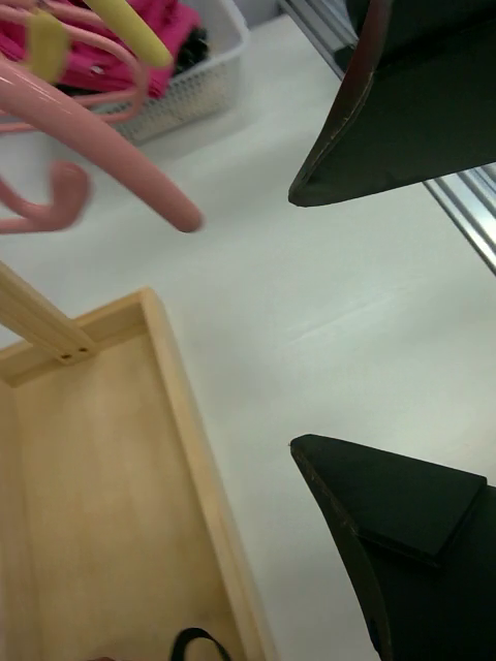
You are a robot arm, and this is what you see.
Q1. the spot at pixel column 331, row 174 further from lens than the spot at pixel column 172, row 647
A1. no

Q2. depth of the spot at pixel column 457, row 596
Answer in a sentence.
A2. The camera sees the spot at pixel column 457, row 596 at a depth of 6.6cm.

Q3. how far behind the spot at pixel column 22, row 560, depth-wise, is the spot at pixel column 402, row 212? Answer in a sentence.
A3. In this image, the spot at pixel column 402, row 212 is behind the spot at pixel column 22, row 560 by roughly 11.1cm.

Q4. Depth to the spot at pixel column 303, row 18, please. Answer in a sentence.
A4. The camera sees the spot at pixel column 303, row 18 at a depth of 73.1cm.

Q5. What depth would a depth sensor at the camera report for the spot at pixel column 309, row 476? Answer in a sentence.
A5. The spot at pixel column 309, row 476 has a depth from the camera of 12.3cm.

